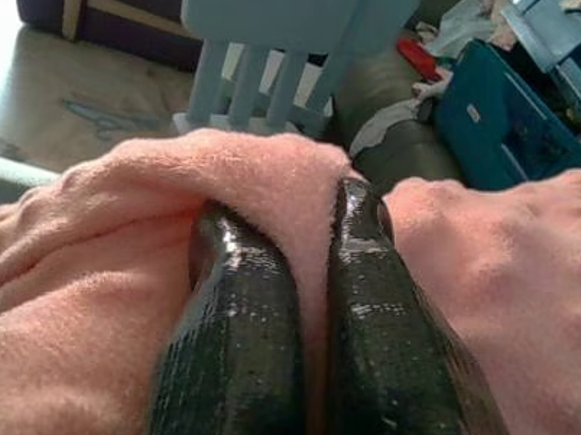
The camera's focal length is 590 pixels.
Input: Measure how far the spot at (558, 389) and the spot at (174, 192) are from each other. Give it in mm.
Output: 66
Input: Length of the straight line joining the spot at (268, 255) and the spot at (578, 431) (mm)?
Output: 49
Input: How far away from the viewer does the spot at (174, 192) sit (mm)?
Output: 101
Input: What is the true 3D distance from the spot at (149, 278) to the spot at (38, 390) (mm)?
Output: 29
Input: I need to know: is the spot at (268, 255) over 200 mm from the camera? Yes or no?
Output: No.
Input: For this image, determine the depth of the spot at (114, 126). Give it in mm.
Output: 1460
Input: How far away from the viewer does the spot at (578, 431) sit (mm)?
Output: 84
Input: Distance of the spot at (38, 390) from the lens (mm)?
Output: 70
